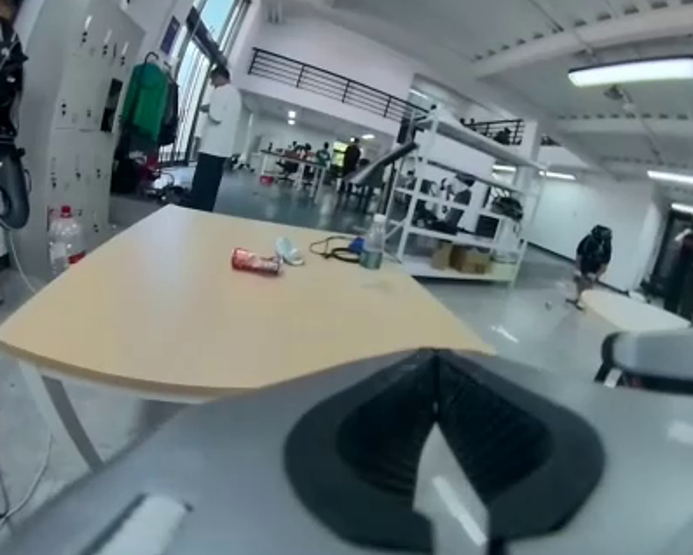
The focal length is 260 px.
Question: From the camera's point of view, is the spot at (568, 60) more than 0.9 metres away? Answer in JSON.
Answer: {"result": true}

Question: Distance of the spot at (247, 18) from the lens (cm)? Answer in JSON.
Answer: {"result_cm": 440.6}

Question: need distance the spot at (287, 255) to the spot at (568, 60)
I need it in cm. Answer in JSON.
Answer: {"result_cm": 304.7}

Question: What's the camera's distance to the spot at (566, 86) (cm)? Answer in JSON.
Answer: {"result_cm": 177.9}

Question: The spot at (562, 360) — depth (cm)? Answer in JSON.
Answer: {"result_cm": 174.0}

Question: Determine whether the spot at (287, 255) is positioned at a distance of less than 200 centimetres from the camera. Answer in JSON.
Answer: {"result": true}

